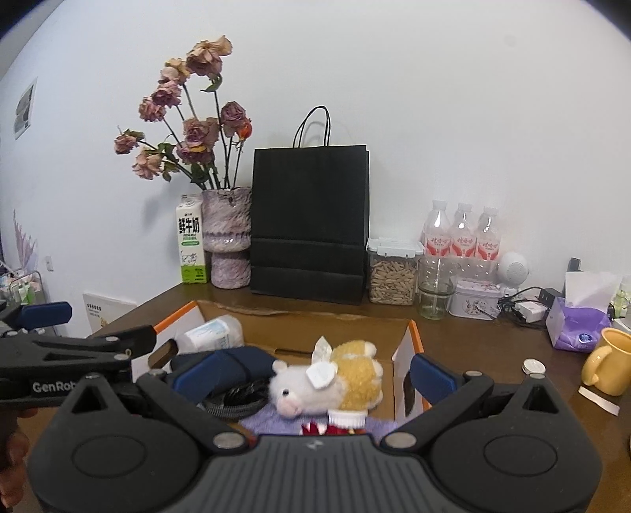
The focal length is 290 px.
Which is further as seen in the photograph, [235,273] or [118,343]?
[235,273]

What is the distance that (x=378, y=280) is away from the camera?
23.76 inches

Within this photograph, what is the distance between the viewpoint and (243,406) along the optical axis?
0.288m

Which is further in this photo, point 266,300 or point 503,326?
point 266,300

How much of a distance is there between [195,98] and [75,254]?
0.920 m

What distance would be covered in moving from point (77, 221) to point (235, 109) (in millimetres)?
996

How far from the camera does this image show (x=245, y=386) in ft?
0.991

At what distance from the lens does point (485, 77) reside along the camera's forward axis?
484 millimetres

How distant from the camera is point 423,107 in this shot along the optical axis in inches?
21.96

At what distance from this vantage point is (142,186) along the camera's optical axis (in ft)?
2.652

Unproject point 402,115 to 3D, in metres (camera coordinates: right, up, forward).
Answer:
(0.200, 0.391, 0.577)

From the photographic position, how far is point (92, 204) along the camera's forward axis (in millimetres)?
893

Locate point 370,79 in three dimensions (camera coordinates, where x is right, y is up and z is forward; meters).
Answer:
(0.128, 0.487, 0.564)

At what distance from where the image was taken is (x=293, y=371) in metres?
0.298

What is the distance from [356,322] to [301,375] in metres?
0.133

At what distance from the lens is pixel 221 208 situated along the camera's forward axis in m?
0.626

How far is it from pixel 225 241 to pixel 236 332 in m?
0.346

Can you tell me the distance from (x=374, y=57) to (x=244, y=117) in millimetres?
358

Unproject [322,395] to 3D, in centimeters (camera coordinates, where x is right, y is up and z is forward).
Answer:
(0.6, -10.9, 27.5)

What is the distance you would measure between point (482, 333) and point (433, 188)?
34.3 centimetres

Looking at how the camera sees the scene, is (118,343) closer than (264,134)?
Yes

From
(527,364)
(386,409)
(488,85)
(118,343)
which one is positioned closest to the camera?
(118,343)

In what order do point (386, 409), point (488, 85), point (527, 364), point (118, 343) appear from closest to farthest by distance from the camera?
1. point (118, 343)
2. point (386, 409)
3. point (527, 364)
4. point (488, 85)
